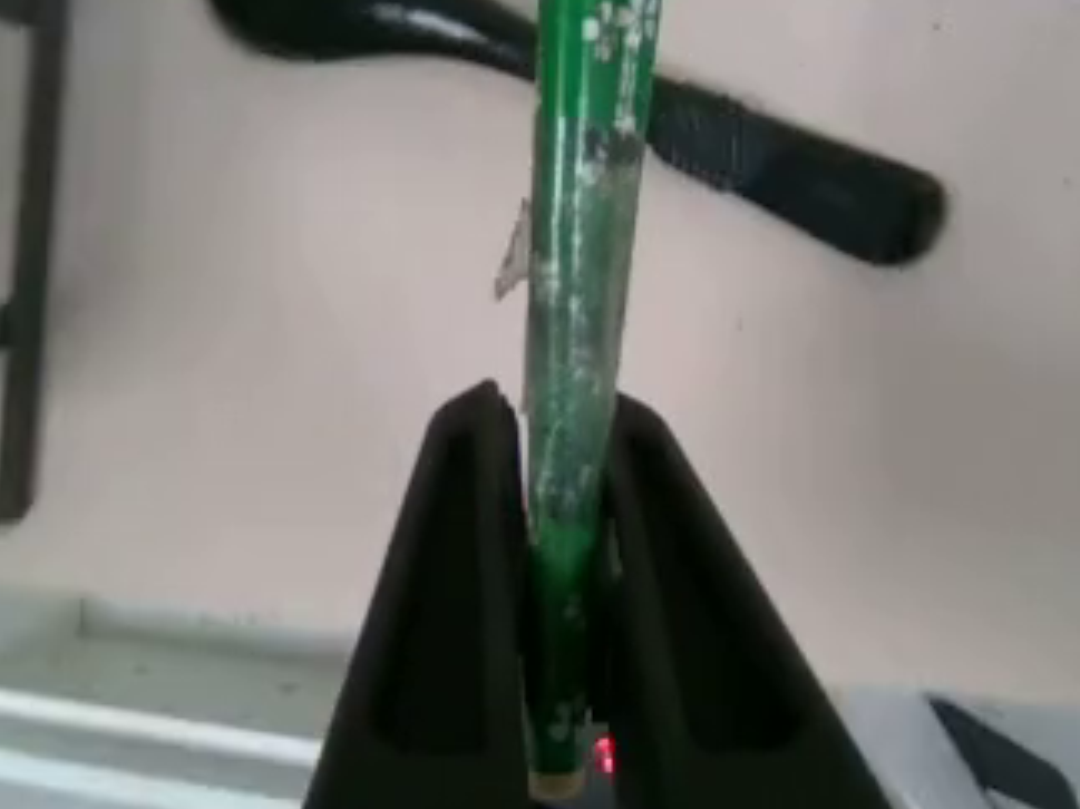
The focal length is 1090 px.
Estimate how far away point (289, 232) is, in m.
0.25
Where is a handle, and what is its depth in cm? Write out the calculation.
Position in the image: (834, 188)
Opposite edges: (775, 215), (808, 131)
Apparent size = √((808 - 775)² + (215 - 131)²) = 90 px
Physical size ≈ 1.7 cm
Distance = focal length × physical size / apparent size = 1090 × 1.7 / 90 = 20.6 cm
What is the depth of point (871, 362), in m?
0.22
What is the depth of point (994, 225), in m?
0.21
